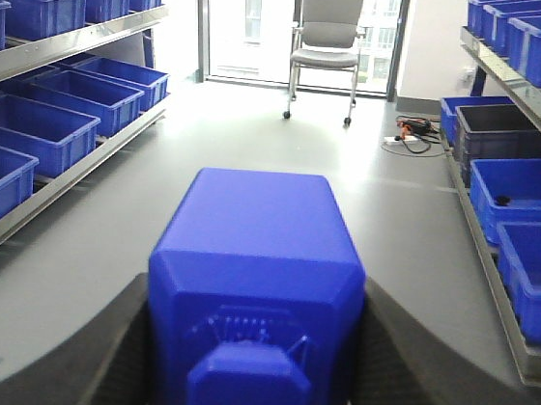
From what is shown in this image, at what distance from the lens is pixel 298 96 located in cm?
395.6

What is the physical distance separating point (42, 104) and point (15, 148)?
335mm

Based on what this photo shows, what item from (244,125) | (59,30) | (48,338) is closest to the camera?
(48,338)

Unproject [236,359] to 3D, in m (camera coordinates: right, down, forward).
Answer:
(-0.006, 0.028, 0.086)

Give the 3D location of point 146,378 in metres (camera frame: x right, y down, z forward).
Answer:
(-0.025, 0.036, 0.098)

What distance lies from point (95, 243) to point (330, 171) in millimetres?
1344

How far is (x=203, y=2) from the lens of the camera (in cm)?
395.3

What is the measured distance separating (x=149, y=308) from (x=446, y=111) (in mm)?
2701

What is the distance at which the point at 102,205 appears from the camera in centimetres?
218.7

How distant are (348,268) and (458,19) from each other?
377.3cm

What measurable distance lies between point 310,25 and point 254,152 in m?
1.300

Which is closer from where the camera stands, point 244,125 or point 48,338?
point 48,338

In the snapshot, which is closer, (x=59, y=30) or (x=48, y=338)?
(x=48, y=338)

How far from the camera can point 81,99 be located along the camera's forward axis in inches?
89.55

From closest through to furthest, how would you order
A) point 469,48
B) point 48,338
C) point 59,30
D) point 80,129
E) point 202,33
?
point 48,338
point 59,30
point 80,129
point 469,48
point 202,33

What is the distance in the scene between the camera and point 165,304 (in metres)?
0.093

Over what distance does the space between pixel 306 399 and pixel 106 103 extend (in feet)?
9.013

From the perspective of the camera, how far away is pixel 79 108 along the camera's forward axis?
7.525 ft

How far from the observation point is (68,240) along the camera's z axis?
1923mm

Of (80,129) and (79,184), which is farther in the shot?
(79,184)

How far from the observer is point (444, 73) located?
11.690 feet

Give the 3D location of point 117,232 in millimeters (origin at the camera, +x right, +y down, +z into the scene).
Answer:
(-644, 128, 1996)

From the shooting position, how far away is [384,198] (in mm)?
2439
